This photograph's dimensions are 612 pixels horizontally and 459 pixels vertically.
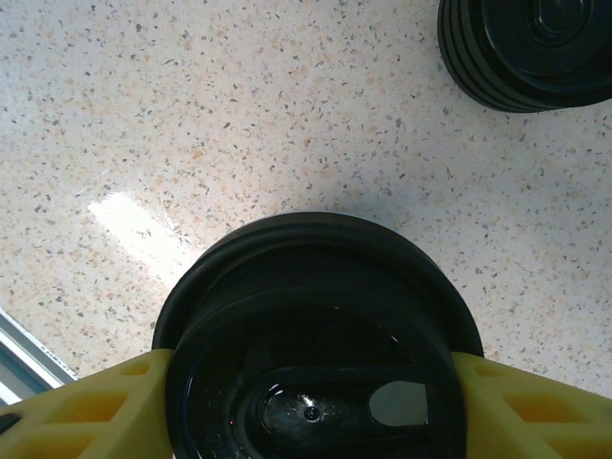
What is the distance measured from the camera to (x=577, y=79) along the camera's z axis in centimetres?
15.6

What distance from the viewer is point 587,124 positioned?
7.95 inches

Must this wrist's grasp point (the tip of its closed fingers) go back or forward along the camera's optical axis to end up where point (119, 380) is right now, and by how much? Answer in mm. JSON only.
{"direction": "back", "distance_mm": 18}

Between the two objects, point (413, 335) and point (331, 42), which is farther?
point (331, 42)

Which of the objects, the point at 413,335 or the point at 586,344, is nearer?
the point at 413,335

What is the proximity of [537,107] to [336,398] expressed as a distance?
0.153 m

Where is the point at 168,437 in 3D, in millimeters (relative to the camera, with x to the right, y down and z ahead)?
(-31, 45, 83)

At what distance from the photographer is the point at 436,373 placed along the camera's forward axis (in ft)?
0.248

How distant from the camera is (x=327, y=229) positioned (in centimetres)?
8.6

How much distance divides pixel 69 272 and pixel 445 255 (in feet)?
0.754

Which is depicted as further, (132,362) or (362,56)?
(362,56)

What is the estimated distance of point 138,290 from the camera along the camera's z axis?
0.759 feet

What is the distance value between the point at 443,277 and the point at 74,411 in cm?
8.2

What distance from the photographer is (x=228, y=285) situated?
84 mm

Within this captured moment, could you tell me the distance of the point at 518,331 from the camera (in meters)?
0.222

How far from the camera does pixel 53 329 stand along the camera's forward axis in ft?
0.783

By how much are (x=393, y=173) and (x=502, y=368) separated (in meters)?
0.147

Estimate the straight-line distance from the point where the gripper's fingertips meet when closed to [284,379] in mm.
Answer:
16

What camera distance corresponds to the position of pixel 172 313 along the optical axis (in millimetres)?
92

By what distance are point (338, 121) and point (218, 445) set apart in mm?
172

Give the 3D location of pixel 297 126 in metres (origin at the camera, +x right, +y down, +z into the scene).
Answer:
(-0.005, -0.060, 0.211)

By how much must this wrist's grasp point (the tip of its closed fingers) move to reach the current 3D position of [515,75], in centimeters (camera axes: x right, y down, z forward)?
(8.4, -9.9, 5.9)

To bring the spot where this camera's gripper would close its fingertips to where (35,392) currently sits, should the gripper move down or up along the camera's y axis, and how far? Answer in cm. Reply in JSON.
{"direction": "down", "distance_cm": 7.2}

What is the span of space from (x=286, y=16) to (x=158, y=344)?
0.605 feet

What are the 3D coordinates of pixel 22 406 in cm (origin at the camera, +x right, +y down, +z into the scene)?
(-5.0, 3.1, 6.6)
